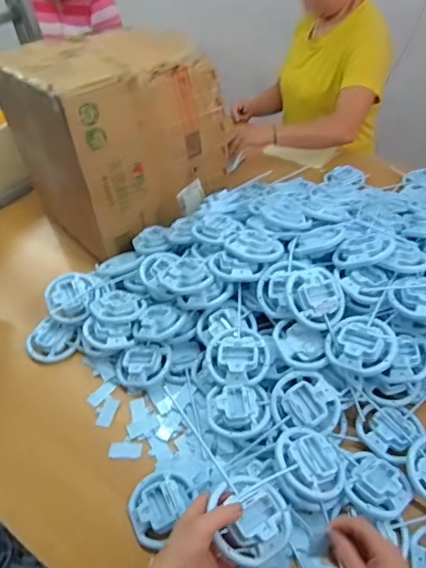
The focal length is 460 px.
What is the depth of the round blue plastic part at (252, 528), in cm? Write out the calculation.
Edges: (249, 475), (249, 567)
True size ≈ 11.2 cm
Apparent size = 567 - 475 = 92 px
Distance from the camera = focal length · true size / apparent size = 460 · 11.2 / 92 = 56.0 cm
